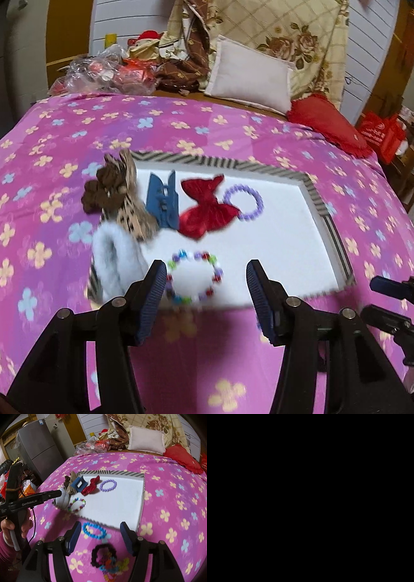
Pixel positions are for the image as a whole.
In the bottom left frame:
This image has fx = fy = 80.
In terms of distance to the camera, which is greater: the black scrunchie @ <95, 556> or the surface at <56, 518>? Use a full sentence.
Of the black scrunchie @ <95, 556> and the surface at <56, 518>, the one farther from the camera is the surface at <56, 518>.
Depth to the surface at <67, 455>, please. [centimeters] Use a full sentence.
The camera is separated from the surface at <67, 455> by 145.6 centimeters.
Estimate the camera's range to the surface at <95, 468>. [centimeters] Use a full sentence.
From the viewpoint of this photo, the surface at <95, 468> is 46.0 centimeters away.
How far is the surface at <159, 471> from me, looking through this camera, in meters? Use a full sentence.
In this image, the depth of the surface at <159, 471> is roughly 0.294 meters.
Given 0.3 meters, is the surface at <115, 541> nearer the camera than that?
yes
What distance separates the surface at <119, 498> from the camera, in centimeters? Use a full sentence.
The surface at <119, 498> sits 26.1 centimeters from the camera.
